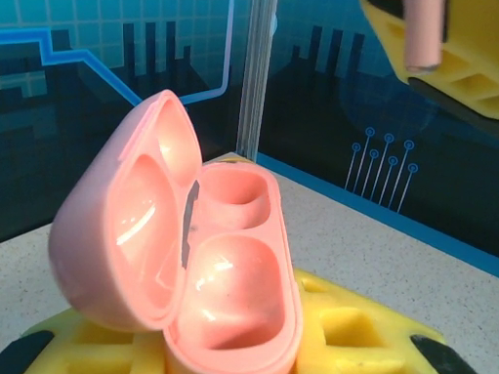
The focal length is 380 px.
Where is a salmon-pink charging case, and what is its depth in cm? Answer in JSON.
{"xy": [149, 258], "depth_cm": 6.0}
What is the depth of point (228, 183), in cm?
9.4
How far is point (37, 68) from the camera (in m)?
0.514
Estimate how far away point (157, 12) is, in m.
0.623
